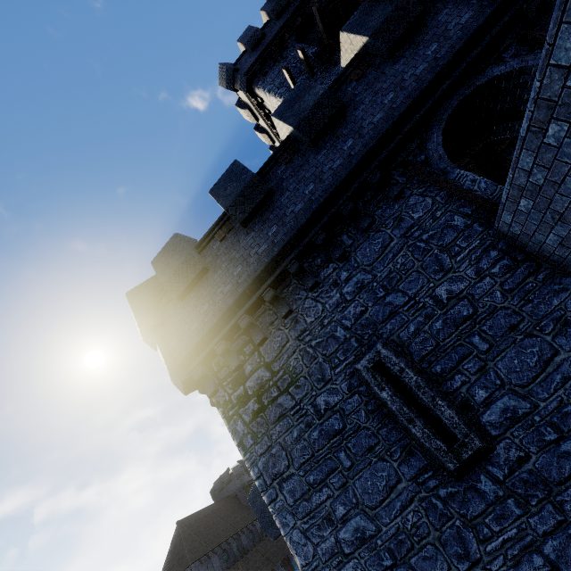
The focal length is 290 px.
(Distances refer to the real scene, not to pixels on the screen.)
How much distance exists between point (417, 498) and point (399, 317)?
10.8 ft

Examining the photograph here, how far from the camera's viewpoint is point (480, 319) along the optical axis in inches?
214

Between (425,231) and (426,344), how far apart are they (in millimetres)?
2511

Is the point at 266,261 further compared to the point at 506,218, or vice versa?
the point at 266,261

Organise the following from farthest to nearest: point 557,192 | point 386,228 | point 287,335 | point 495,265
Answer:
point 287,335 → point 386,228 → point 495,265 → point 557,192

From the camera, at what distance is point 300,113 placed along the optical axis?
8.00m

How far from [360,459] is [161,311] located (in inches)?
276

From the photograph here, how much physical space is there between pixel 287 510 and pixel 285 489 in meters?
0.38

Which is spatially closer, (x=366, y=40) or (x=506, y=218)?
(x=506, y=218)

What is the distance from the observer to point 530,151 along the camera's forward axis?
355 centimetres

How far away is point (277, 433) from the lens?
21.9ft

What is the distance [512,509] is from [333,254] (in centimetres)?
561

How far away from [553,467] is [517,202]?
4136mm

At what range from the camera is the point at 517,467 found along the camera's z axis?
181 inches

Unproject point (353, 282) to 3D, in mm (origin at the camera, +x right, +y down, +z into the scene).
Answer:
(1642, -75, 6867)

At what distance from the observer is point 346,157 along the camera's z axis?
7445 millimetres

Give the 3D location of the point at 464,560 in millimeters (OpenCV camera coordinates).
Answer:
(2878, 4429, 4594)

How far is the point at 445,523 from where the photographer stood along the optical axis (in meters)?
4.83

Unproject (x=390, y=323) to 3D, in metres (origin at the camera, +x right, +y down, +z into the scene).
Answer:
(2.27, 0.82, 6.19)

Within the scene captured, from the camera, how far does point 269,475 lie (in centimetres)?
649

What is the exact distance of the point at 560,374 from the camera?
468cm

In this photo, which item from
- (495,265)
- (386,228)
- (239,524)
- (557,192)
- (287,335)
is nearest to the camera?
(557,192)

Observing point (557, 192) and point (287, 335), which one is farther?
point (287, 335)
